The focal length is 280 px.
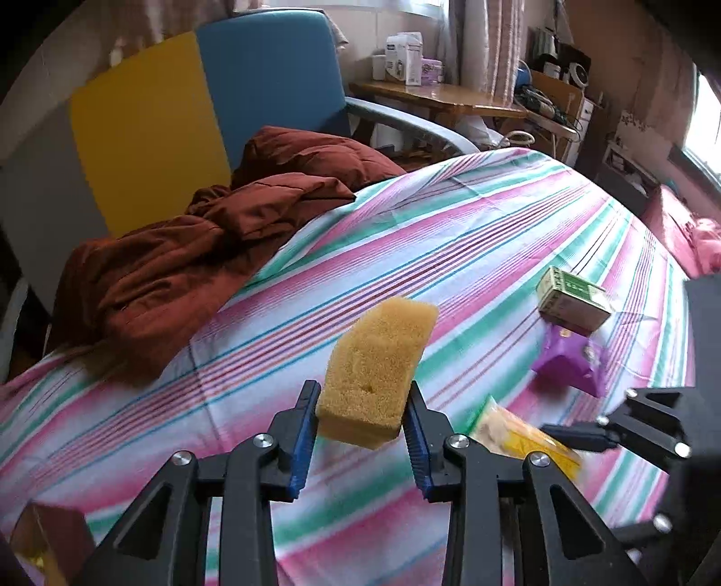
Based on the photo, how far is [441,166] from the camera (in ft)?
0.983

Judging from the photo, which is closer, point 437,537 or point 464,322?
point 437,537

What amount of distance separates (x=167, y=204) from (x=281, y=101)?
39.7 centimetres

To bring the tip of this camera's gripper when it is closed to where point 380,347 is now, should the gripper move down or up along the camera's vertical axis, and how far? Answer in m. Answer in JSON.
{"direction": "up", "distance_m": 0.023}

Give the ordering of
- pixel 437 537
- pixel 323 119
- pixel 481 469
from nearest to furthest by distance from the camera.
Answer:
pixel 481 469, pixel 437 537, pixel 323 119

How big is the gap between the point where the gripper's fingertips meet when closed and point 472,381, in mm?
87

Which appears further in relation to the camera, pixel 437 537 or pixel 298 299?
pixel 298 299

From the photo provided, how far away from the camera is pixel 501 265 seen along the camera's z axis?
0.232 metres

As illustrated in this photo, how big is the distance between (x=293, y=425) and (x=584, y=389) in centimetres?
19.2

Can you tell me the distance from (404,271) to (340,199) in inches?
3.86

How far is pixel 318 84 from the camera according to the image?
21.76 inches

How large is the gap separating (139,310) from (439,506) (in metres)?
0.237

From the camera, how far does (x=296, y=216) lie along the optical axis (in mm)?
227

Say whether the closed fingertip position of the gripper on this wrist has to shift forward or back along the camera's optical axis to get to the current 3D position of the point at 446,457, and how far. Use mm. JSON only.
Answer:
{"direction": "back", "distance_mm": 56}

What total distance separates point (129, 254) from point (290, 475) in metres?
0.211

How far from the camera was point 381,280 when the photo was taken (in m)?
0.221

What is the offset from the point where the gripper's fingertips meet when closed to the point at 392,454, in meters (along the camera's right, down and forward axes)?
(0.020, 0.045, 0.015)

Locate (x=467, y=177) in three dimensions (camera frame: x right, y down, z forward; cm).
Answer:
(15.0, -19.1, 32.6)

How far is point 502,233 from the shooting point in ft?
0.853

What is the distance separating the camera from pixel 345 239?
0.248 m

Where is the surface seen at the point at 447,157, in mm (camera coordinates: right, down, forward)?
(182, -323, 478)

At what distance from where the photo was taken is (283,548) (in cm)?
11.0

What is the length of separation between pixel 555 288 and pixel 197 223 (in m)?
0.306

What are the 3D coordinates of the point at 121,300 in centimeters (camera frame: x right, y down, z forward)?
(-17.8, -1.2, 15.1)

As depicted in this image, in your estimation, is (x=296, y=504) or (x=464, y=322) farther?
(x=464, y=322)

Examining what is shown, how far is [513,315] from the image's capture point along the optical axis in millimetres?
201

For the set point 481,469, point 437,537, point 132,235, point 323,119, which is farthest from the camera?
point 323,119
